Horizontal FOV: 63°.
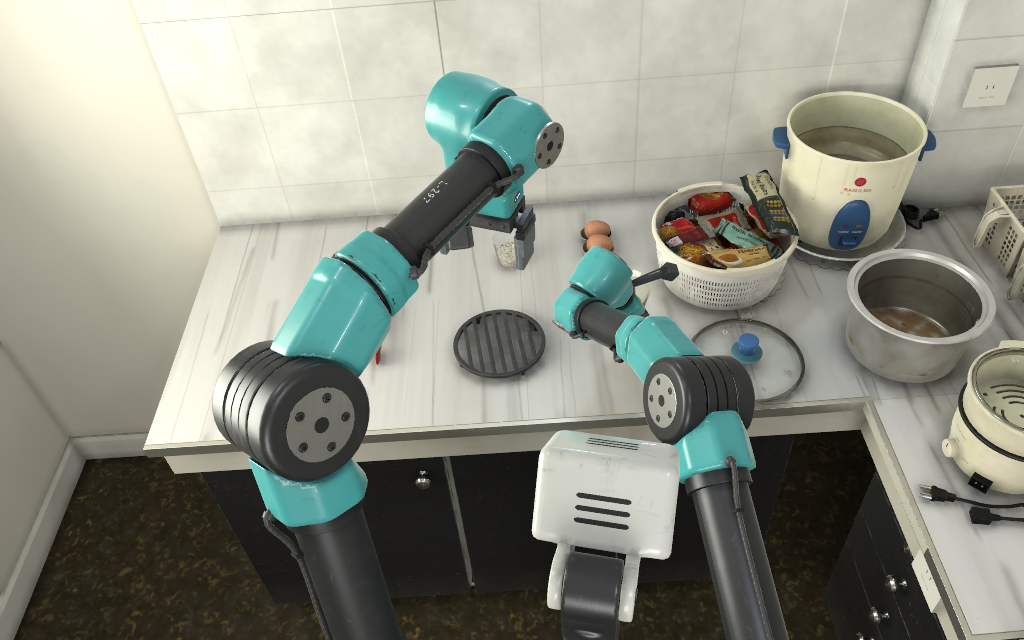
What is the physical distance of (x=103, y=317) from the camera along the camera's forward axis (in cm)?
216.5

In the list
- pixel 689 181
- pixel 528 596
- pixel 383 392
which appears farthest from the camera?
pixel 528 596

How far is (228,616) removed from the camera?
85.49 inches

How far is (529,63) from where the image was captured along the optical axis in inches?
66.67

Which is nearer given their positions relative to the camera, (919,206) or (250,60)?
(250,60)

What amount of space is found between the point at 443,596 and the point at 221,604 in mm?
590

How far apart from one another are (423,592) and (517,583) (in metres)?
0.237

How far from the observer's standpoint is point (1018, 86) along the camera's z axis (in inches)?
64.21

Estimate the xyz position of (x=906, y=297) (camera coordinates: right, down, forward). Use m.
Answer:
(0.760, -0.043, 1.601)

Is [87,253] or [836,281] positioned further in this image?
[87,253]

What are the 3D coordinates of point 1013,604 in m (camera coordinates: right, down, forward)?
(0.723, 0.410, 1.198)

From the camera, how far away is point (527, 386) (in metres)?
1.549

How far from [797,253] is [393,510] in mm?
1028

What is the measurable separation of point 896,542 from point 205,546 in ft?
5.798

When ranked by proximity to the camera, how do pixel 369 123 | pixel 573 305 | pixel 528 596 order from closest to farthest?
pixel 573 305 → pixel 369 123 → pixel 528 596

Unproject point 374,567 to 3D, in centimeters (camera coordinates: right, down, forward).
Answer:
(-13.7, 24.7, 82.8)

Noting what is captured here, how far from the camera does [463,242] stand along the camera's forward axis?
2.979 ft

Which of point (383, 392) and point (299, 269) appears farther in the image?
point (299, 269)

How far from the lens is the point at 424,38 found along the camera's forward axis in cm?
164.9

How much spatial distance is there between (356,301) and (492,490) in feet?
3.617

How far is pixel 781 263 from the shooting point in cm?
158.6

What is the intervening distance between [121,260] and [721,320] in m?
1.432

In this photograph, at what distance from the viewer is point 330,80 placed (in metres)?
1.706
